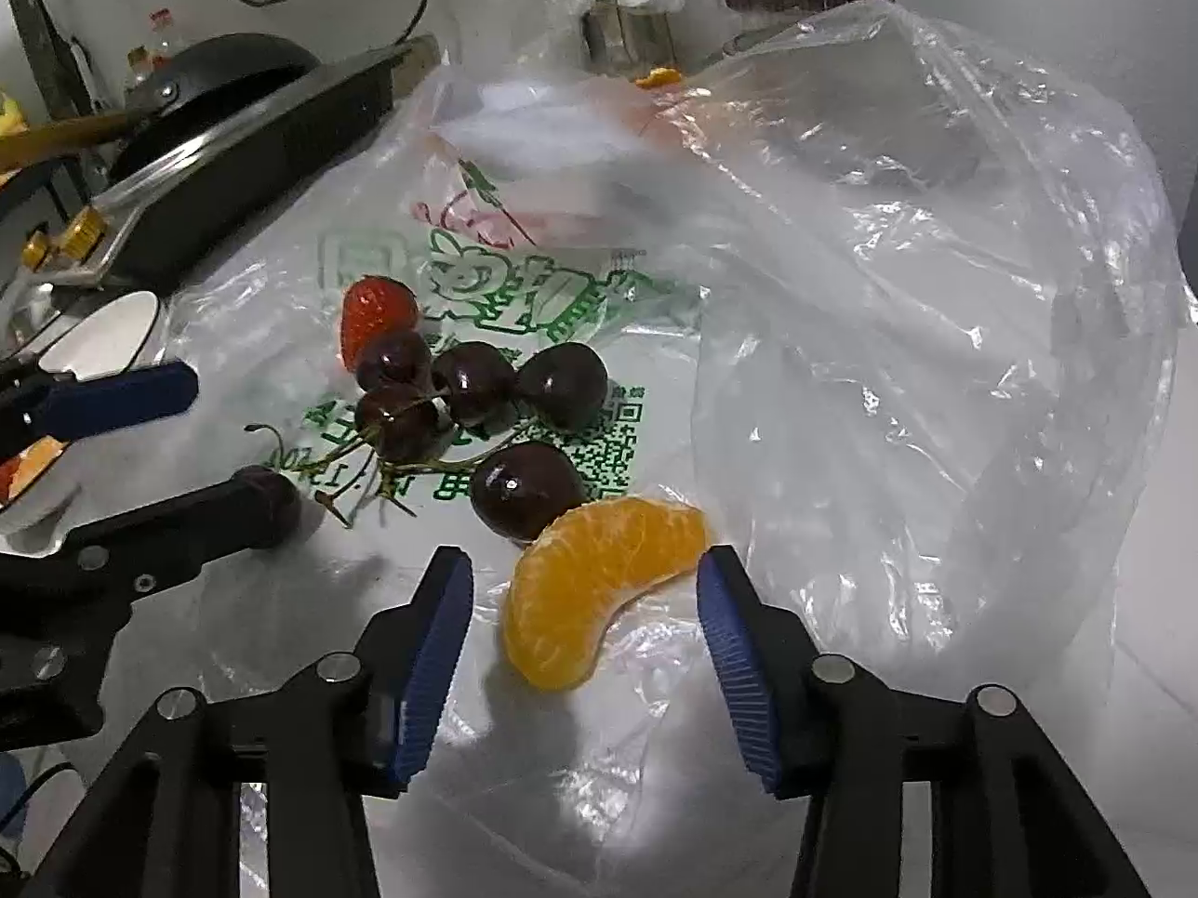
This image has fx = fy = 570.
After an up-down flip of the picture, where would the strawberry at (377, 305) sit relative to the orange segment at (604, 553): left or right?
left
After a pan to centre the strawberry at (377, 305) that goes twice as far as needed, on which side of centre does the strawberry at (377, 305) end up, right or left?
right
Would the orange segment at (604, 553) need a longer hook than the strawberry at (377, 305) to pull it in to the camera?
no
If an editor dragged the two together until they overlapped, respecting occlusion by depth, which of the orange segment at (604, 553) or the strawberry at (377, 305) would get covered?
the strawberry
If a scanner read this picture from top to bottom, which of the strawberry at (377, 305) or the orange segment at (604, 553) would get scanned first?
the strawberry
